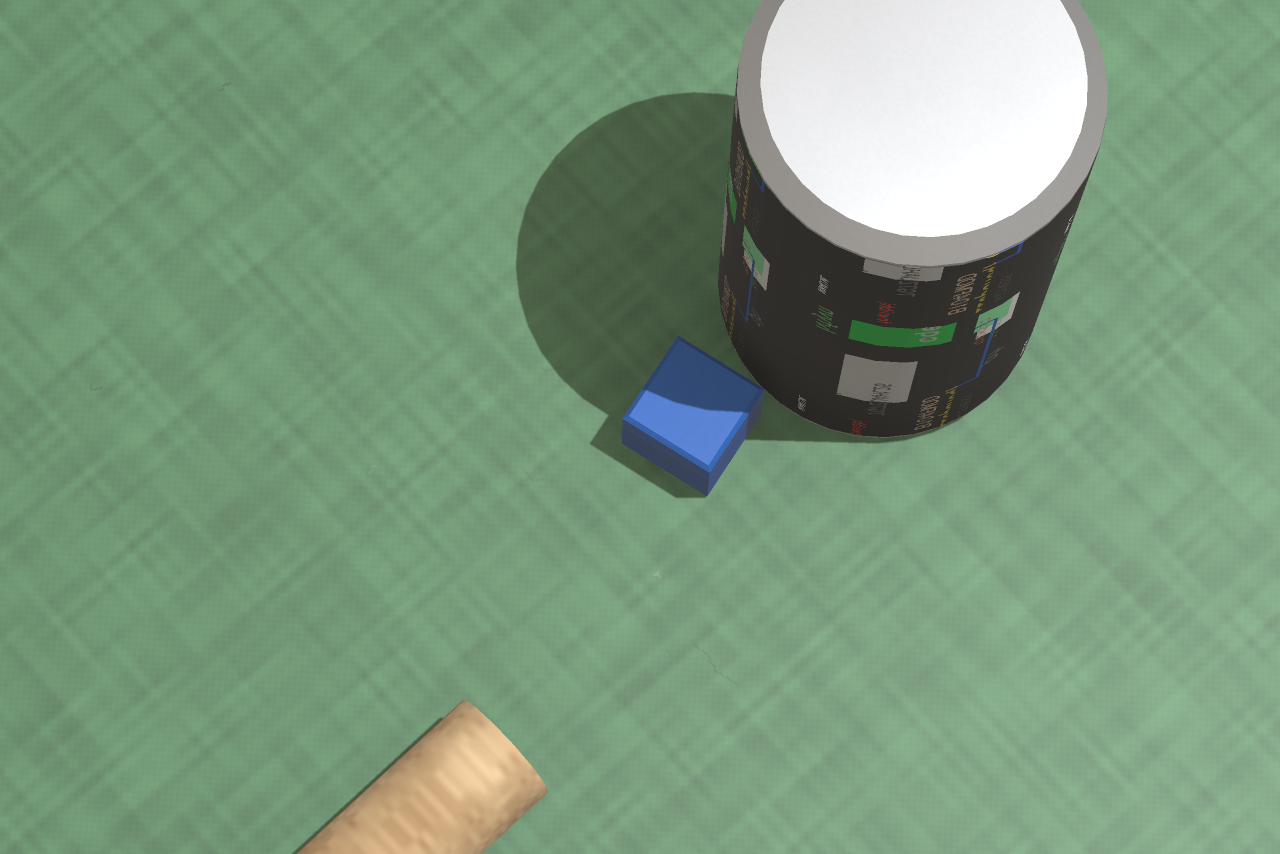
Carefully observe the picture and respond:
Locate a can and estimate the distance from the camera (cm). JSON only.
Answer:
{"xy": [902, 199], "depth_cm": 68.7}

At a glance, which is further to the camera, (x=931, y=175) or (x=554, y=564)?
(x=554, y=564)

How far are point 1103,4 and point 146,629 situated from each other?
23.9cm

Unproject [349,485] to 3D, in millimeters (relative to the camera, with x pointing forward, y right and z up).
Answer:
(798, -59, -12)

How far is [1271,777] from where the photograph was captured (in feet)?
2.572

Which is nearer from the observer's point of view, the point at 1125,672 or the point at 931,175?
the point at 931,175

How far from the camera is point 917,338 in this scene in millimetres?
730

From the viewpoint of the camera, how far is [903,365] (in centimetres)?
74.7

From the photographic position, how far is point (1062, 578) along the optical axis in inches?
31.28

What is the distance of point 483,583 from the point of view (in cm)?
79.3

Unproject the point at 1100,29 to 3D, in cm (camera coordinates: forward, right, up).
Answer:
(82.6, 9.7, 8.4)

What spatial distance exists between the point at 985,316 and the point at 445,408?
5.08 inches

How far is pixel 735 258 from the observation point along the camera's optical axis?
2.478 ft

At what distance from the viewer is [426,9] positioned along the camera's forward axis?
0.826 meters

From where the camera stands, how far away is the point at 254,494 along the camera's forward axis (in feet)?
2.616

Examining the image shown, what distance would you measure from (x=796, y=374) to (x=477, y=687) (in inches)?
3.56

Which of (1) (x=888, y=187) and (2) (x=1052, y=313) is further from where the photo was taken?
(2) (x=1052, y=313)

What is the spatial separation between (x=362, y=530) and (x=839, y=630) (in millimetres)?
99
